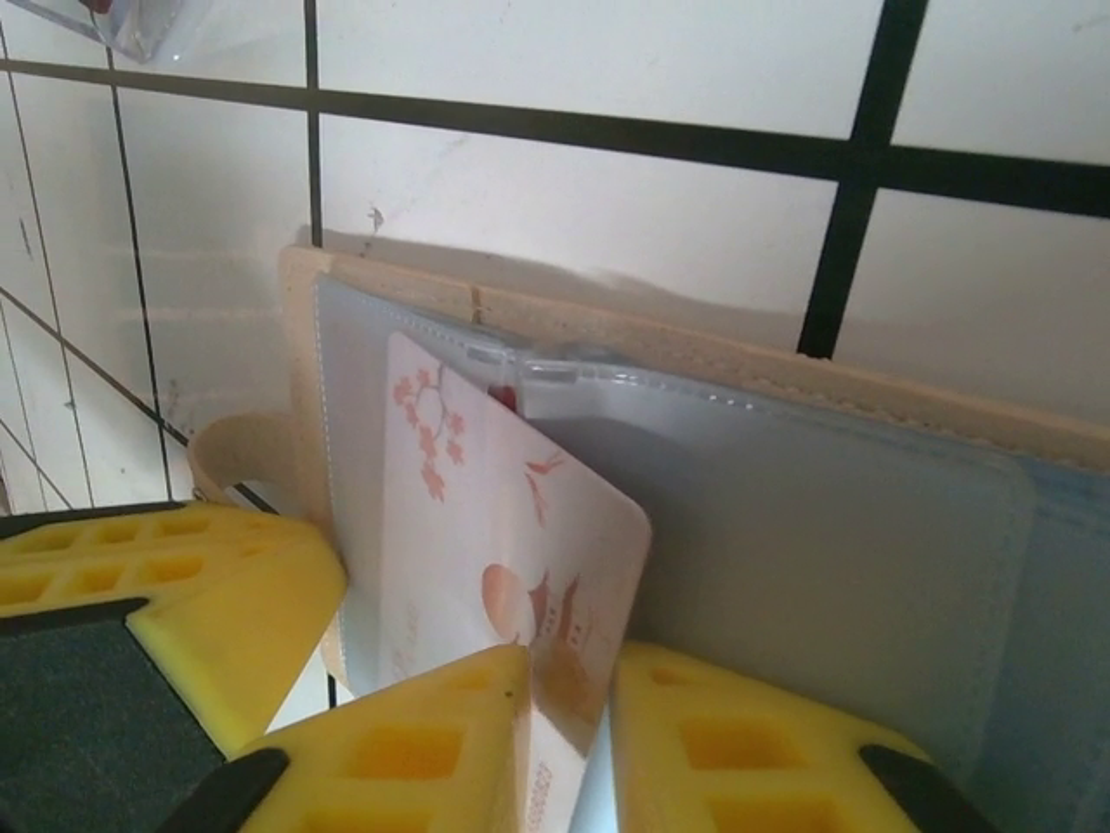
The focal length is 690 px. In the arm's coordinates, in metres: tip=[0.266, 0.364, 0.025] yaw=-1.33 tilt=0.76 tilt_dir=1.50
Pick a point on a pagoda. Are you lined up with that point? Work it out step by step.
Pagoda: at (564, 656)
Spot straight below the gripper: (569, 676)
Error right in the picture ≈ 0.002 m
Error up in the picture ≈ 0.006 m
Picture right, in the arm's axes = (cos(yaw), sin(yaw)) = (cos(-1.33), sin(-1.33)) = (0.238, -0.971)
Picture up, in the arm's axes = (-sin(yaw), cos(yaw)) = (0.971, 0.238)
Move = error right * picture right + error up * picture up = 0.002 * (0.238, -0.971) + 0.006 * (0.971, 0.238) = (0.006, -0.001) m
New position = tip + move = (0.266, 0.364) + (0.006, -0.001) = (0.272, 0.363) m
Length of the move = sqrt(0.006^2 + (-0.001)^2) = 0.006 m
Lined up (within 0.02 m)? 0.006 < 0.02, so yes
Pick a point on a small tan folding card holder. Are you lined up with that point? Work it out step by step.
Small tan folding card holder: at (729, 373)
Spot straight below the gripper: (569, 676)
Error right in the picture ≈ 0.018 m
Error up in the picture ≈ 0.043 m
Picture right, in the arm's axes = (cos(yaw), sin(yaw)) = (cos(-1.33), sin(-1.33)) = (0.238, -0.971)
Picture up, in the arm's axes = (-sin(yaw), cos(yaw)) = (0.971, 0.238)
Move = error right * picture right + error up * picture up = 0.018 * (0.238, -0.971) + 0.043 * (0.971, 0.238) = (0.046, -0.007) m
New position = tip + move = (0.266, 0.364) + (0.046, -0.007) = (0.312, 0.357) m
Length of the move = sqrt(0.046^2 + (-0.007)^2) = 0.047 m
Lined up (within 0.02 m)? 0.047 >= 0.02, so no
